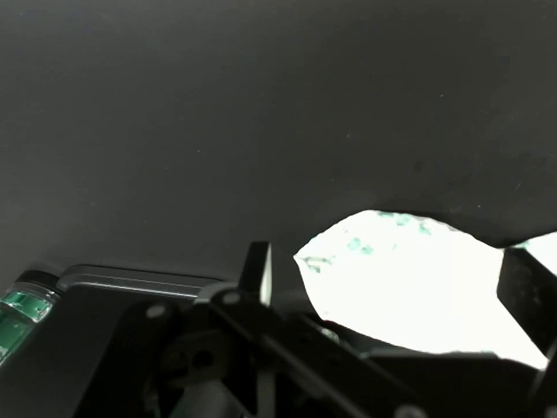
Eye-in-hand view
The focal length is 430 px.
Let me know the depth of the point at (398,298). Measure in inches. Roughly 13.4 inches from the viewpoint.
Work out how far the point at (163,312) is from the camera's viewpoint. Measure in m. Depth: 0.109 metres.
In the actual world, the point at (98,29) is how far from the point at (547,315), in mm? Best guess: 307 millimetres.
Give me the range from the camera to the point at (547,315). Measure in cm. Around 12.4 centimetres.
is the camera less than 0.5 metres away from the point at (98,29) Yes.
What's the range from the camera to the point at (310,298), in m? It's 0.375 metres away.
